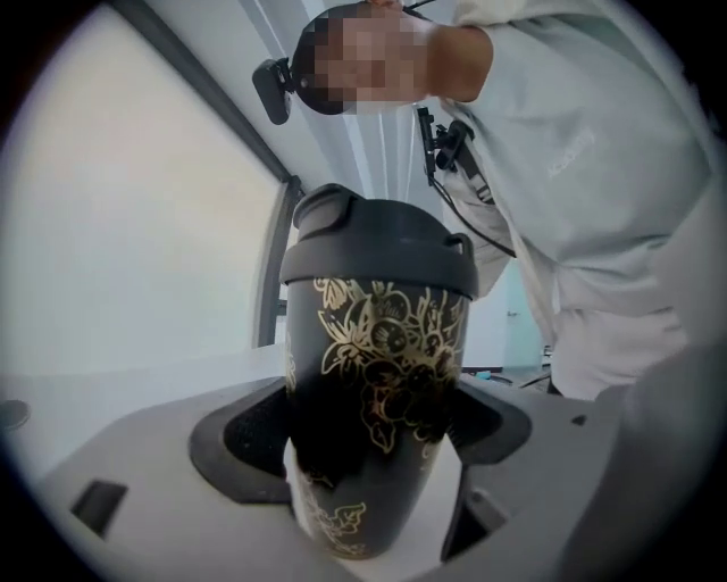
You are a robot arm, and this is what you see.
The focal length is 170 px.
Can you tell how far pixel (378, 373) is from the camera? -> 7 cm.
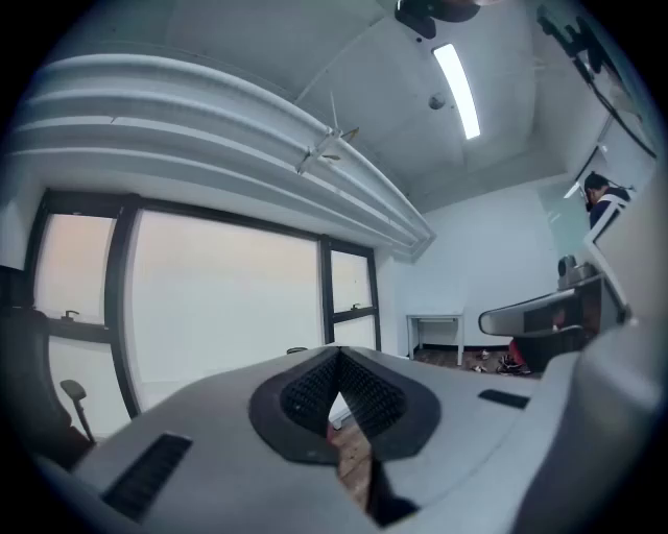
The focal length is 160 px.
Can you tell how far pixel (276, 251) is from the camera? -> 136 cm.
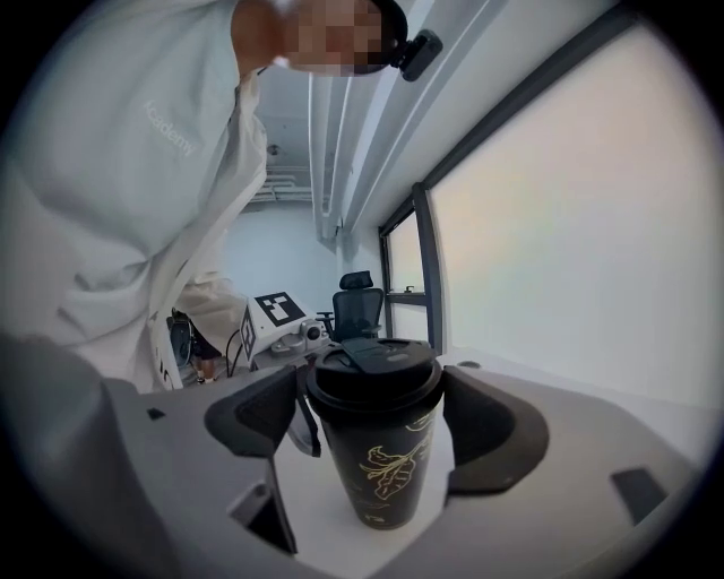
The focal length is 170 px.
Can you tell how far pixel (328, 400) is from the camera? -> 7 cm.
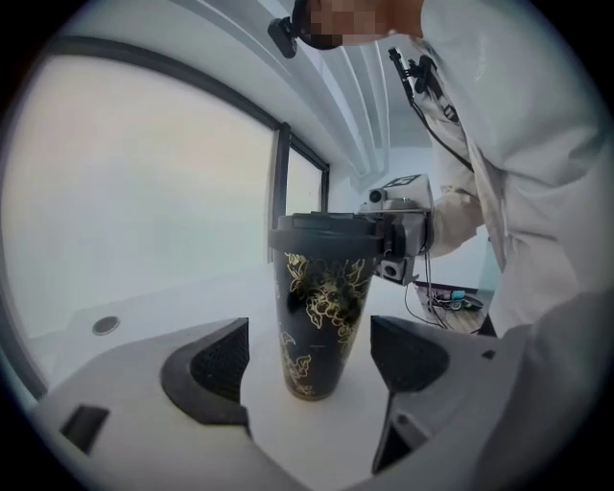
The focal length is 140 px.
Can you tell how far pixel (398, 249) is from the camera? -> 12 cm.
